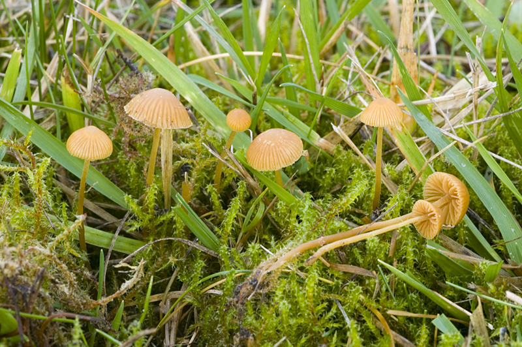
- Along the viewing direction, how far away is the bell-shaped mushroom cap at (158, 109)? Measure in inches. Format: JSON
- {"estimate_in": 4.2}
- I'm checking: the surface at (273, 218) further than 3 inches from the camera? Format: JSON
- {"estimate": true}
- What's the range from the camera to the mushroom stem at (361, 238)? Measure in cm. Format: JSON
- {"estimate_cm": 10.4}
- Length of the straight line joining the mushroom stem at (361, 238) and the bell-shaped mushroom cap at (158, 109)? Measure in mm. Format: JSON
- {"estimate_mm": 45}
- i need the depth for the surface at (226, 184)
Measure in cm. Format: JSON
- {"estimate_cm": 12.4}
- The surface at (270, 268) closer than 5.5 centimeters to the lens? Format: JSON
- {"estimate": false}
